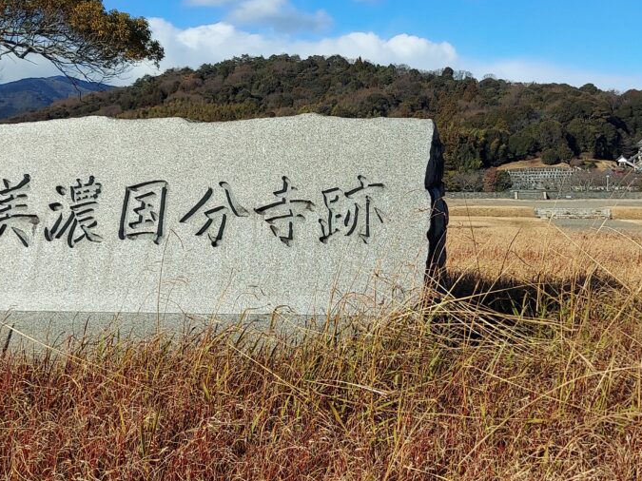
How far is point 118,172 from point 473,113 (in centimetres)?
5375

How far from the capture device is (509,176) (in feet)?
132

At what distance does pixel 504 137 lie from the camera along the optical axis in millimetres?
50539

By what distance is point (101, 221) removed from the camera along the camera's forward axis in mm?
4529

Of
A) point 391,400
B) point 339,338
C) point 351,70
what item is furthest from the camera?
point 351,70

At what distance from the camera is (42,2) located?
15250 millimetres

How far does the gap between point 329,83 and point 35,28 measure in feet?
114

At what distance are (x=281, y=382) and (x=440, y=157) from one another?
2.03 metres

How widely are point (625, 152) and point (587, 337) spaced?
59.1m

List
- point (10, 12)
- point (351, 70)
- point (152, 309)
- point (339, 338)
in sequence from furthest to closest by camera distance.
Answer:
1. point (351, 70)
2. point (10, 12)
3. point (152, 309)
4. point (339, 338)

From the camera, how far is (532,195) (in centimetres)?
3277

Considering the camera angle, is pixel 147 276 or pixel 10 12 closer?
pixel 147 276

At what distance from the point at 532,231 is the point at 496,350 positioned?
8.53m

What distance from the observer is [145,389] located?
10.2 ft

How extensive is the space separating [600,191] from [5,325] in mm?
35669

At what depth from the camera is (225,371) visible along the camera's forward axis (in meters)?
3.27

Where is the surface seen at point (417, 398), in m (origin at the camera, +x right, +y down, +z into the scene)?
(0.38, 0.61, 2.81)

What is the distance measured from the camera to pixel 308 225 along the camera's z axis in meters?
4.28

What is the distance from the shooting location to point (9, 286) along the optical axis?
4.54 metres

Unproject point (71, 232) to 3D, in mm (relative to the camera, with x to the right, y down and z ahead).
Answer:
(-1530, -60, 4580)

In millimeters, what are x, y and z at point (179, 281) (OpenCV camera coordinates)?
(-812, 231, 4268)

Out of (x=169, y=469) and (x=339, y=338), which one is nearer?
(x=169, y=469)

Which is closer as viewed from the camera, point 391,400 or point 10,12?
point 391,400
